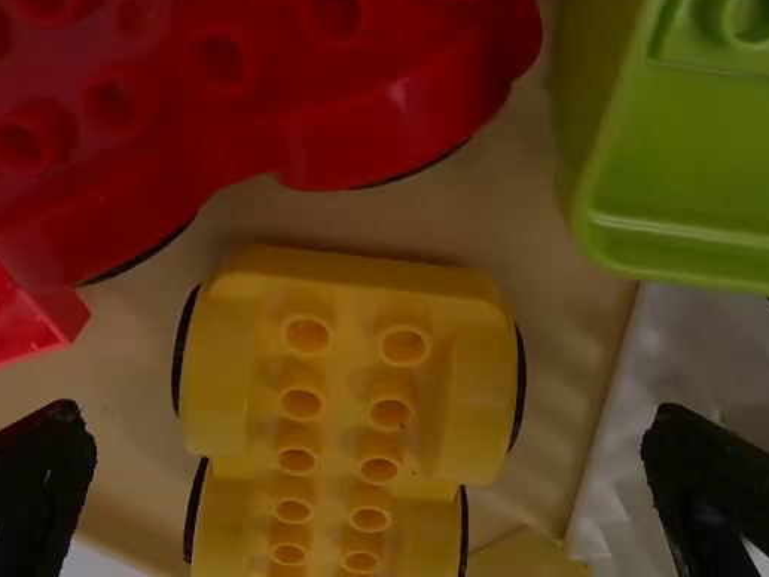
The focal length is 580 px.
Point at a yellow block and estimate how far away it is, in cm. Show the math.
Position in the image: (351, 382)
Edges: (180, 411), (513, 411)
Apparent size = 513 - 180 = 333 px
Physical size ≈ 5.5 cm
Distance from the camera = focal length * physical size / apparent size = 580 * 5.5 / 333 = 9.6 cm
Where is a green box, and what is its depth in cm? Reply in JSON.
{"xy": [687, 78], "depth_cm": 7.3}
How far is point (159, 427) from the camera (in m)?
0.14
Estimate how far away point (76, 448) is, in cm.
9.1
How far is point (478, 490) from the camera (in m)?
0.15
